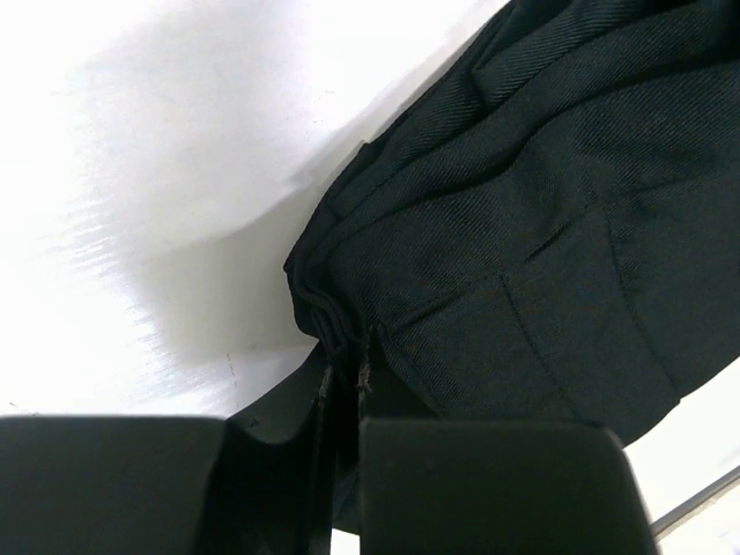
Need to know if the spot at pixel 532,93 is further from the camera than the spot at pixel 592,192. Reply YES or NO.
NO
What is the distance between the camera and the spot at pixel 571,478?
0.031 m
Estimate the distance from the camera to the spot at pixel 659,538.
0.366 m
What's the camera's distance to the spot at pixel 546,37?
0.125 m
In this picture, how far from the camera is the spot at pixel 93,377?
0.123 m
